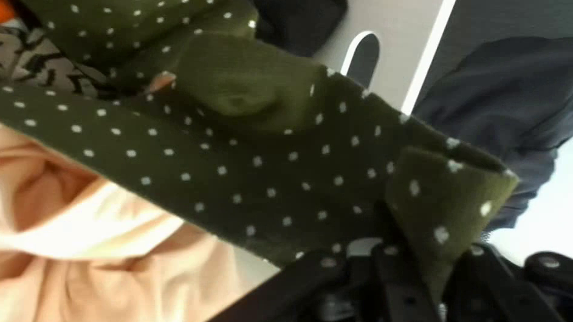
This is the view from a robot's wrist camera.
### I'd like to know the distance between point [408, 59] and the dark grey-black cloth near [507, 95]. Tell me briefly.
They're about 16cm apart.

### Distance from camera: which is greater, point [408, 59] or the dark grey-black cloth near [507, 95]? Tell me briefly.
The dark grey-black cloth near [507, 95], by depth.

### Using depth, how far is point [439, 214] from point [41, 62]? Tell me briefly.
I get 21cm.

### Report the depth value at point [41, 62]. Tell me briefly.
The depth is 24cm.

### Is point [151, 316] more than 13cm from where the picture was taken?
Yes.

### I wonder if point [10, 190] is further away from the camera than point [511, 129].
No.

